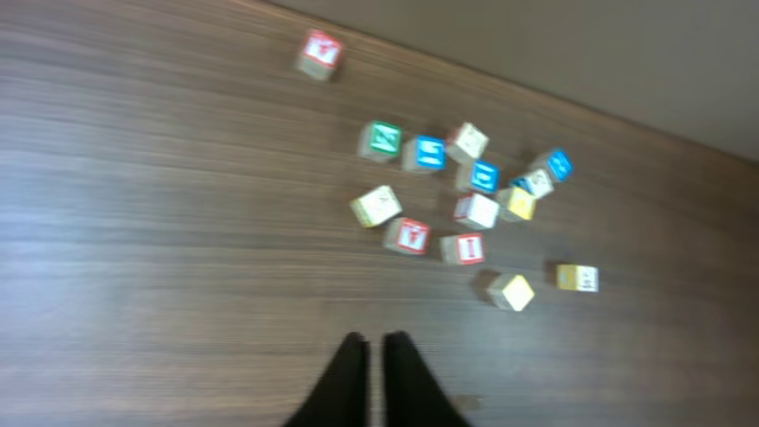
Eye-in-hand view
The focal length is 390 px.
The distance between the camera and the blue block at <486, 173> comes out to 41 cm.
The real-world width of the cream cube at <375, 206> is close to 3 cm.
